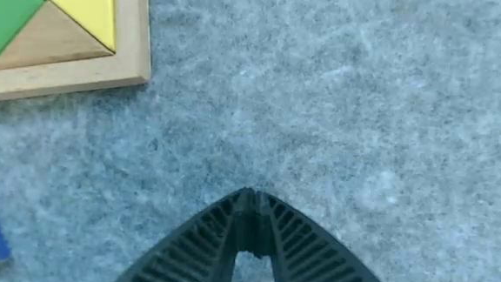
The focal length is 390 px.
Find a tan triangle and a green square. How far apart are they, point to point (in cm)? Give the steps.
Tan triangle: pixel (52, 38), depth ≈ 14.5 cm
Green square: pixel (15, 3), depth ≈ 14.7 cm
Difference in the image plane ≈ 2.1 cm
Depth difference = 14.7 - 14.5 = 0.2 cm
Total distance = √(difference in the image plane² + depth difference²) = √(2.1² + 0.2²) = 2.1 cm
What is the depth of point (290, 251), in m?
0.097
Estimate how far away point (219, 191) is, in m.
0.139
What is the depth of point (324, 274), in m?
0.089
